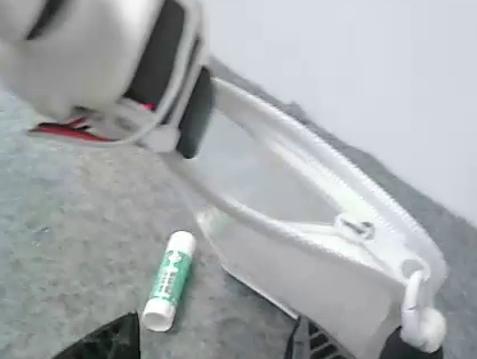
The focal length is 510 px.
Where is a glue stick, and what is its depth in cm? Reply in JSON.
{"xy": [170, 278], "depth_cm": 36.5}
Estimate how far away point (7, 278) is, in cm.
36.0
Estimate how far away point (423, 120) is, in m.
0.56
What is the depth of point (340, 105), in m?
0.63
